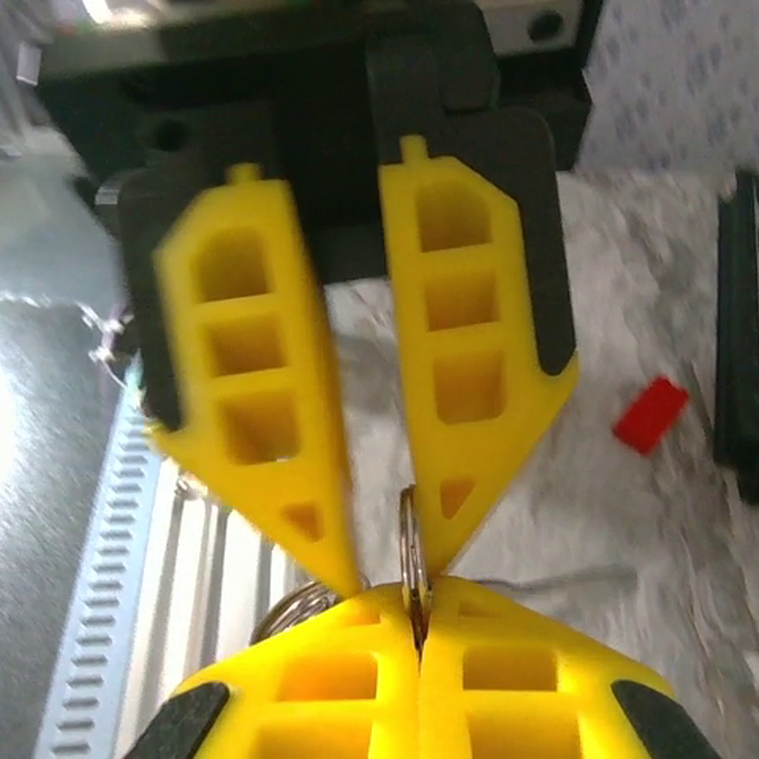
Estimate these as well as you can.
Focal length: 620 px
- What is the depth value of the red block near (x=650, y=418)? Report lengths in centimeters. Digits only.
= 46.9
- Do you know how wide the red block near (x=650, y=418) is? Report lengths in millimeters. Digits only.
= 31
